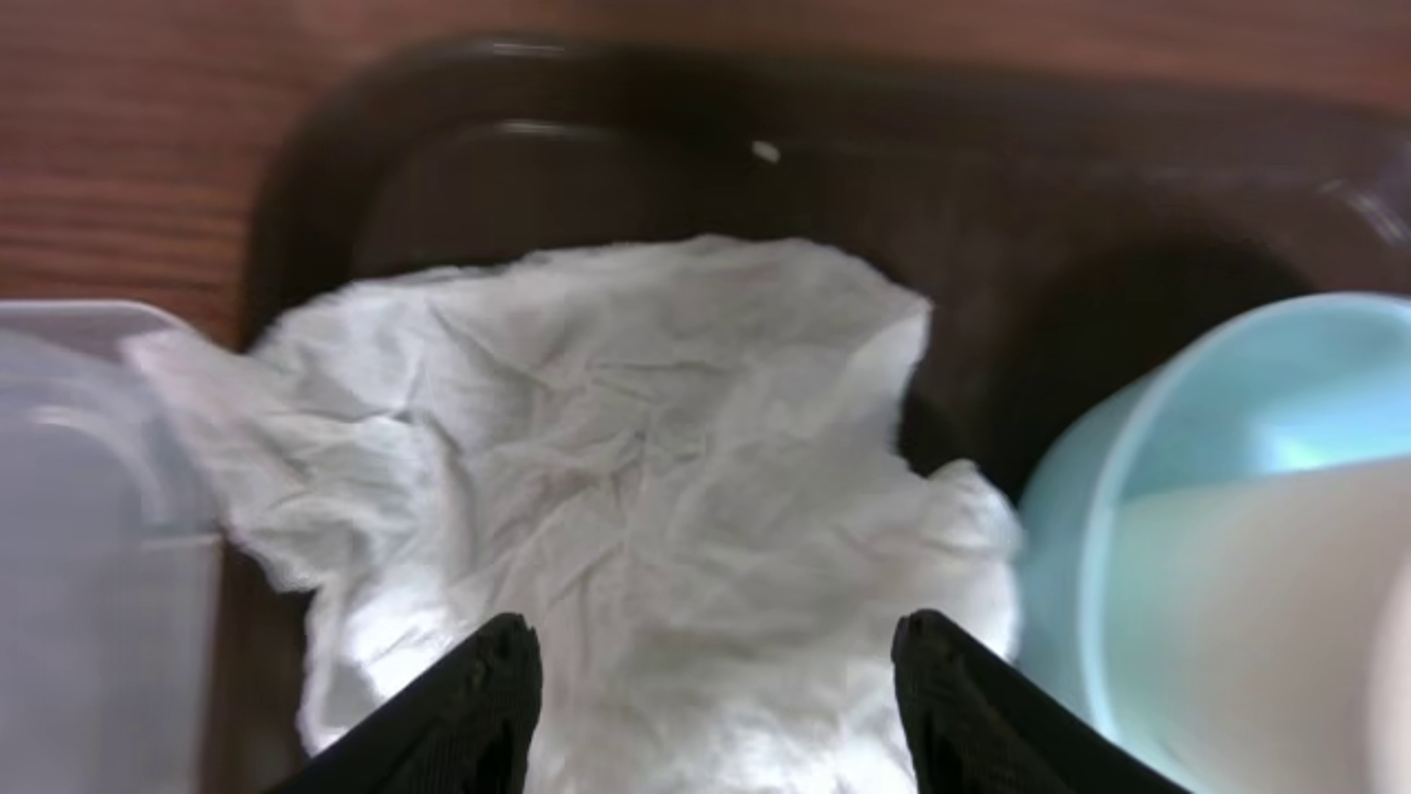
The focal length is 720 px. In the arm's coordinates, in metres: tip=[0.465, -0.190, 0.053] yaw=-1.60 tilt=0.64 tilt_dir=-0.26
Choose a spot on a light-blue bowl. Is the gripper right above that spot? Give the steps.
Light-blue bowl: at (1282, 398)
Going straight down, the gripper lands at: (664, 607)
Error right in the image ≈ 0.138 m
Error up in the image ≈ 0.045 m
Image right, in the arm's axes = (cos(yaw), sin(yaw)) = (cos(-1.60), sin(-1.60)) = (-0.029, -1.000)
Image up, in the arm's axes = (-sin(yaw), cos(yaw)) = (1.000, -0.029)
Move = error right * image right + error up * image up = 0.138 * (-0.029, -1.000) + 0.045 * (1.000, -0.029) = (0.041, -0.139) m
Goal = tip + move = (0.465, -0.190) + (0.041, -0.139) = (0.506, -0.329) m
Length of the move = sqrt(0.041^2 + (-0.139)^2) = 0.145 m
Lined up (within 0.02 m)? 0.145 >= 0.02, so no
